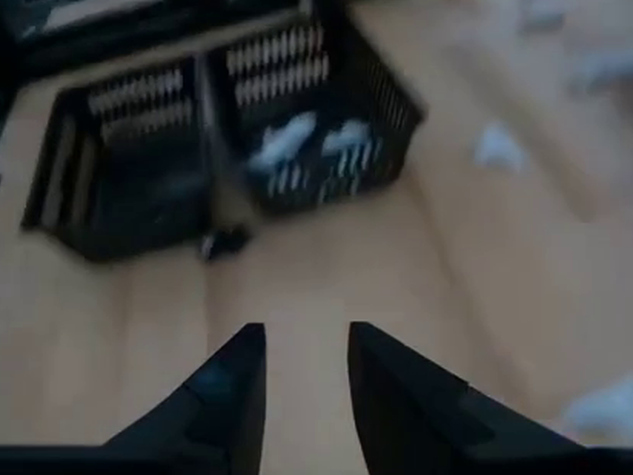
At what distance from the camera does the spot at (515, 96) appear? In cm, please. Roughly 36.5 centimetres
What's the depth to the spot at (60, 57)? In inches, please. Roughly 19.2 inches
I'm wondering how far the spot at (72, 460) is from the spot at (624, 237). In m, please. Roughly 0.298 metres
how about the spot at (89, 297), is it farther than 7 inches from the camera Yes
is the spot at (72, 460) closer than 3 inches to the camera Yes
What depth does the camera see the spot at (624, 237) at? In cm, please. Roughly 27.5 centimetres
